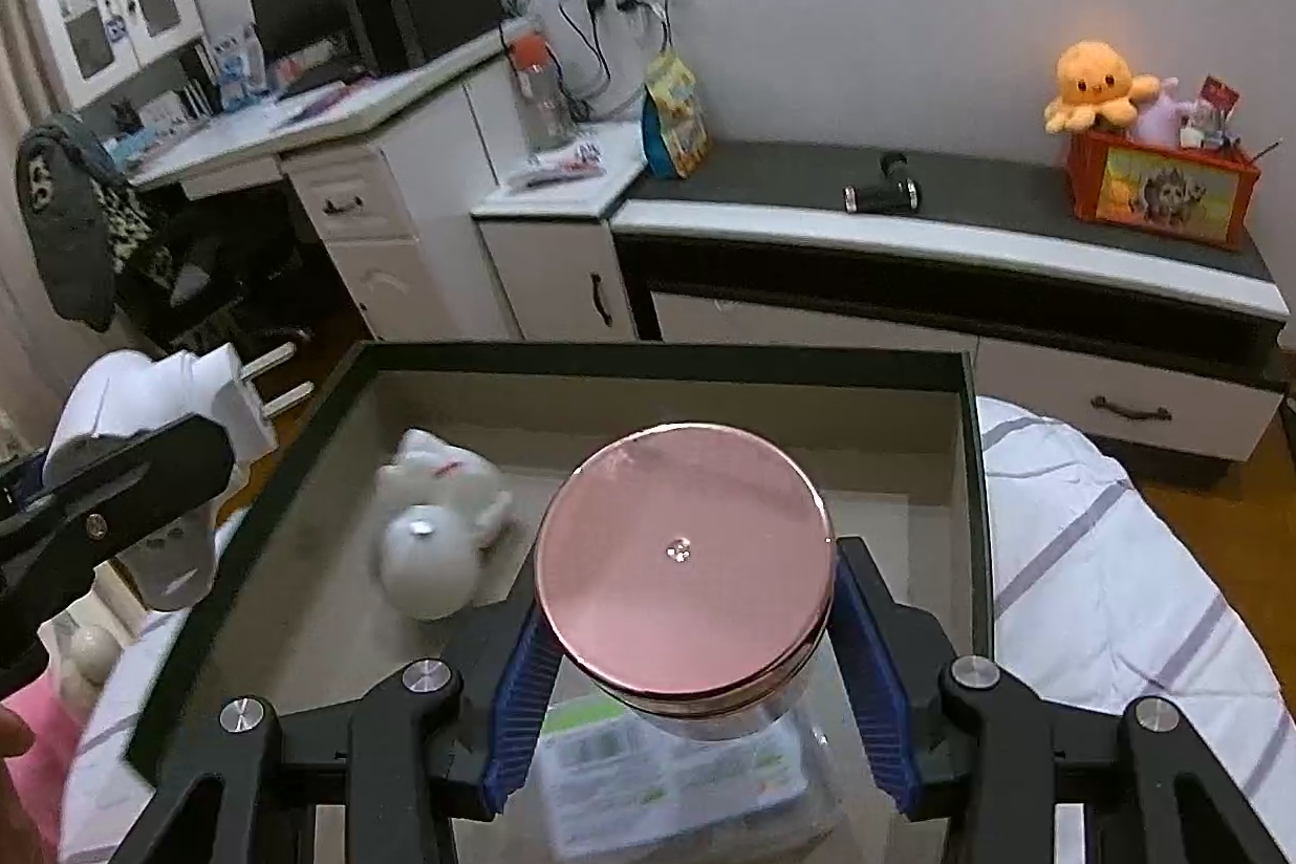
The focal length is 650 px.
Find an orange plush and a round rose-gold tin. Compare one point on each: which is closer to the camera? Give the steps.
Orange plush: pixel (1095, 82), depth ≈ 78.4 cm
Round rose-gold tin: pixel (687, 551), depth ≈ 9.3 cm
Comparison: 9.3 < 78.4
Closer: round rose-gold tin
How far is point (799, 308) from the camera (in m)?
1.069
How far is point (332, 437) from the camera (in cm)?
27.3
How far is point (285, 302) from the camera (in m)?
1.767
